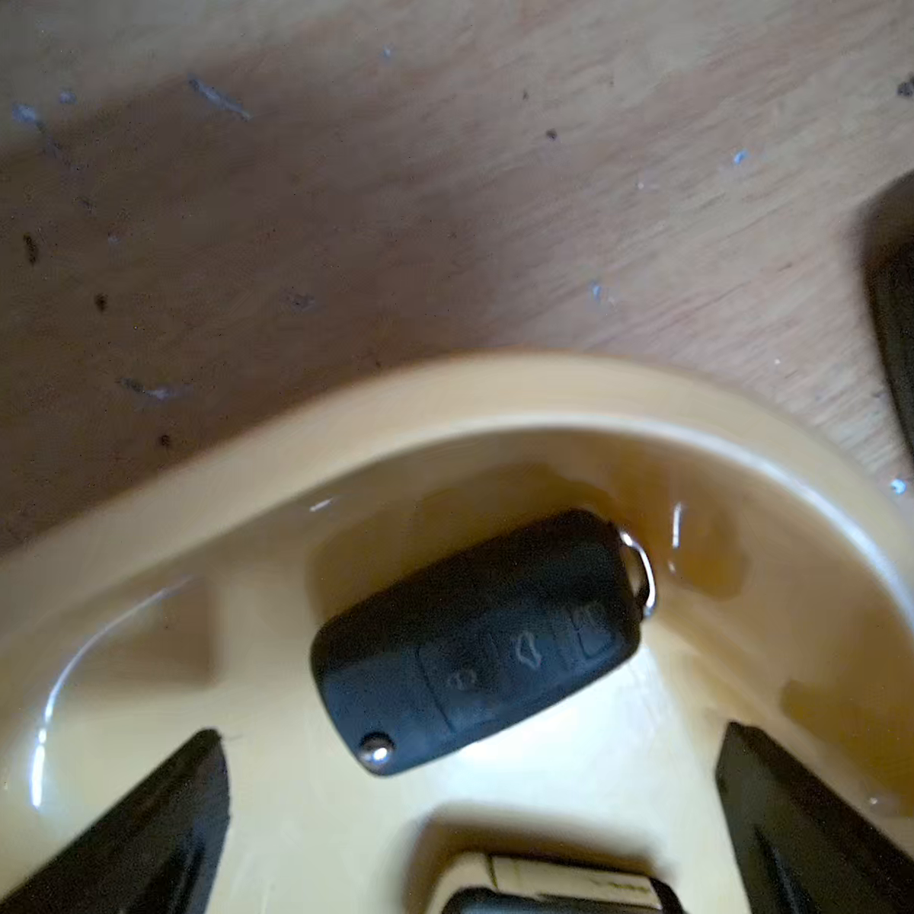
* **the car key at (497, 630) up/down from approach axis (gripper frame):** Up by 20mm
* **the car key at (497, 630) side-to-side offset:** Right by 6mm
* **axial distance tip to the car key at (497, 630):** 9mm
